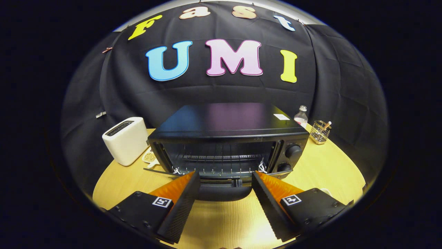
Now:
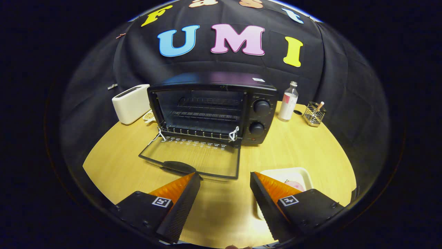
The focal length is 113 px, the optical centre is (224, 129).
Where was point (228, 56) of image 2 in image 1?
[226, 78]
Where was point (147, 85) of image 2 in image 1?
[141, 120]
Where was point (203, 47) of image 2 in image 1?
[198, 68]
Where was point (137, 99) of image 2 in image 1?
[132, 137]
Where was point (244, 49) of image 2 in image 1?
[242, 70]
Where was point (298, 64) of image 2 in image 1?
[294, 79]
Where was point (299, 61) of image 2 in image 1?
[295, 76]
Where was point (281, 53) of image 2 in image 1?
[278, 69]
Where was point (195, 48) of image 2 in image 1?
[189, 70]
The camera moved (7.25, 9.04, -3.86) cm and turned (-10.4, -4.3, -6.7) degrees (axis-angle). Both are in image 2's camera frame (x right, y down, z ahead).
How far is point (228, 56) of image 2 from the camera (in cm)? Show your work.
Same point in image 1: (226, 78)
Lens distortion: too large to triangulate
Depth by eye ~ 59.2 cm
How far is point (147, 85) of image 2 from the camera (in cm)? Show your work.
Same point in image 1: (141, 120)
Lens distortion: too large to triangulate
Depth by eye ~ 43.2 cm
